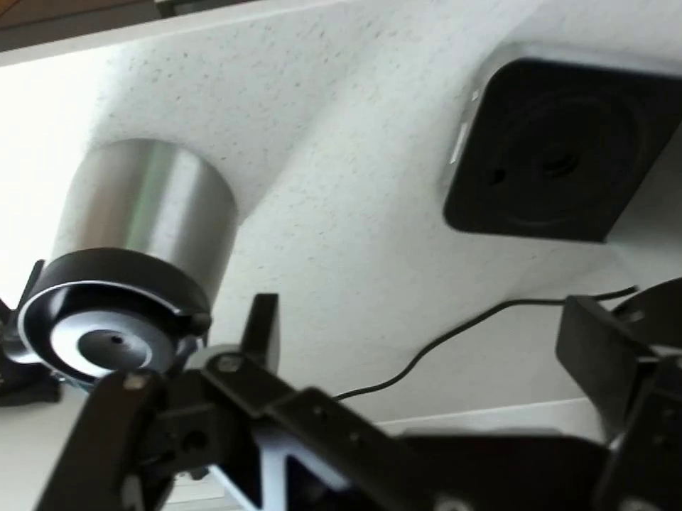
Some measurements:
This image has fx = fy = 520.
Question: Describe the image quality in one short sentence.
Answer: The image is rather soft and grainy, with a very bright area at the left.

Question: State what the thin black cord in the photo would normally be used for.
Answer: A cord like that normally carries electrical power or a signal to a device.

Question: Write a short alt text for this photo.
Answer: Metal cylinder and dark appliance on speckled counter

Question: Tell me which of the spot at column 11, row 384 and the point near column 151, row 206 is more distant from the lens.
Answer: the spot at column 11, row 384

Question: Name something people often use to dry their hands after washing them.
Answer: A towel

